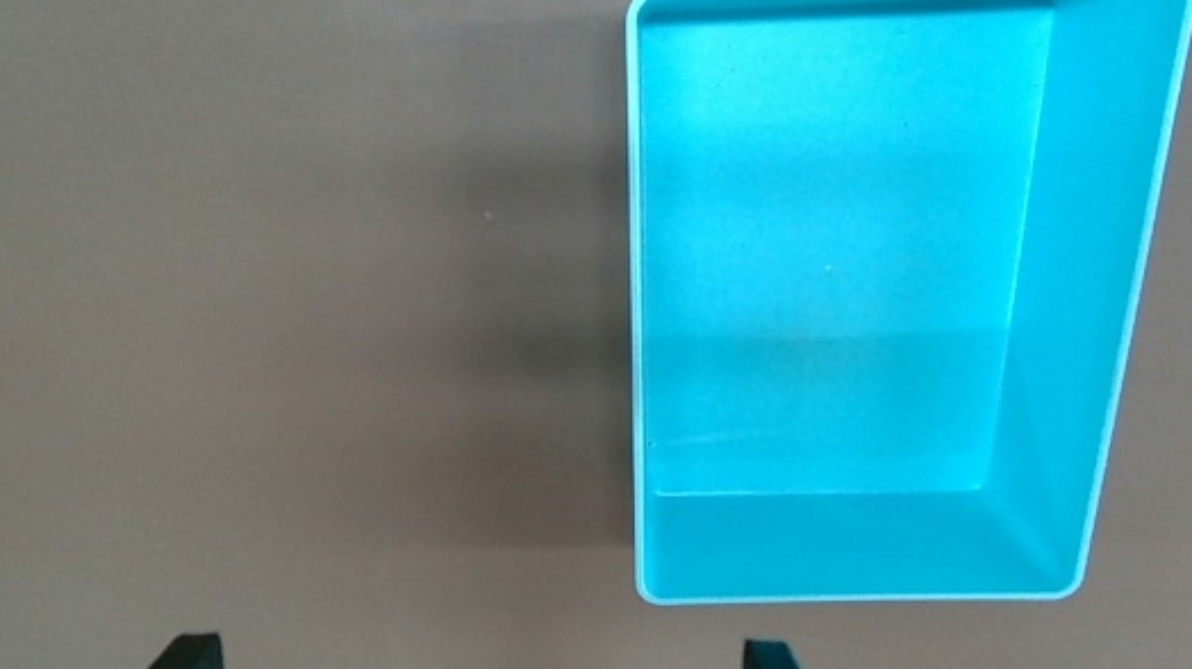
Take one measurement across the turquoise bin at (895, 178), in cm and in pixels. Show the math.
Real size ≈ 25.8 cm
Opposite edges: (633, 288), (1140, 279)
Apparent size = √((1140 - 633)² + (288 - 279)²) = 507 px
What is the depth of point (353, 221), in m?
0.524
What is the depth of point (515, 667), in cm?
63.1
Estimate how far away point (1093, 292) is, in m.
0.444
